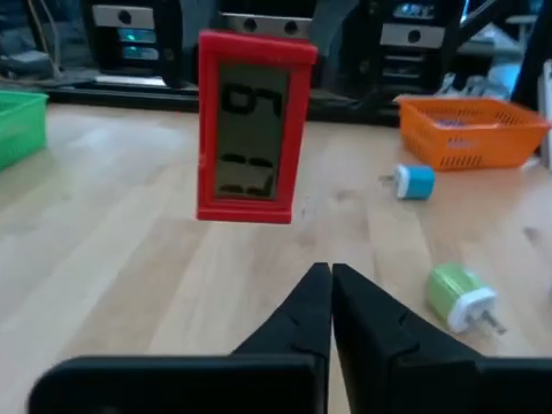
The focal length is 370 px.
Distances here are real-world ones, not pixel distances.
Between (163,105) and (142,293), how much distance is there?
403mm

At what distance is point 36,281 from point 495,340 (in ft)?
1.014

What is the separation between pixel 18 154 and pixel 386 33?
428mm

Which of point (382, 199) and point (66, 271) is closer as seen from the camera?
point (66, 271)

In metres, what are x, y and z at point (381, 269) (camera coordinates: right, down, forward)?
(0.080, 0.048, 0.280)

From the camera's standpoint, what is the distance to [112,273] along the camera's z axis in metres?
0.275

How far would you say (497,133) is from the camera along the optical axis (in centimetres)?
39.9

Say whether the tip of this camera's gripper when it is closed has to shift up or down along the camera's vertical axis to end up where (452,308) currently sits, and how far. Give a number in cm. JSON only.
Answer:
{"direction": "down", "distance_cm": 4.2}

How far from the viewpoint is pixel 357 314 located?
0.247 ft

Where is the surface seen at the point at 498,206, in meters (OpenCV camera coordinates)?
(0.222, -0.001, 0.360)

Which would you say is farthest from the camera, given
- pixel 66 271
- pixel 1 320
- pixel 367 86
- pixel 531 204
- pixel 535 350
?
pixel 531 204

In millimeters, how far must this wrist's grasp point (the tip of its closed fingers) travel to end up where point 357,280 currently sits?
18

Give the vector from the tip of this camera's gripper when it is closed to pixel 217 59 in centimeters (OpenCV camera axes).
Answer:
(-3.3, -6.5, 0.6)

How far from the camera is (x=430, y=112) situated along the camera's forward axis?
48.2 cm

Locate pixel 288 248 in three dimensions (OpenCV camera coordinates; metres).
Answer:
(0.010, 0.034, 0.301)

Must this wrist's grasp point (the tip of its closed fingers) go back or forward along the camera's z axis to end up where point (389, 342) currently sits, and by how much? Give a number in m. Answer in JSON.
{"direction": "back", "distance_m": 0.047}

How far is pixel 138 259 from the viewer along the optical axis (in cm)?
28.8

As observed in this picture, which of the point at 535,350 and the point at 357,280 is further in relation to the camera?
the point at 535,350

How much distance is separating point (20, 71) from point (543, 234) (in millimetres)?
4196

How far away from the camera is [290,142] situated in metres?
0.126

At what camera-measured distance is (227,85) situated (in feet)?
0.387

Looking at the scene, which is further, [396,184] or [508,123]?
[508,123]

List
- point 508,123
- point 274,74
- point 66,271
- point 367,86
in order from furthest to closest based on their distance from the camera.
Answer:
point 508,123 > point 66,271 > point 367,86 > point 274,74

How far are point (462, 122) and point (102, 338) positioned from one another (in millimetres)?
489

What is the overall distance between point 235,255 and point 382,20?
19.4 cm

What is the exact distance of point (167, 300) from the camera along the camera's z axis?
25.2cm

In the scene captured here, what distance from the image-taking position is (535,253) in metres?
0.296
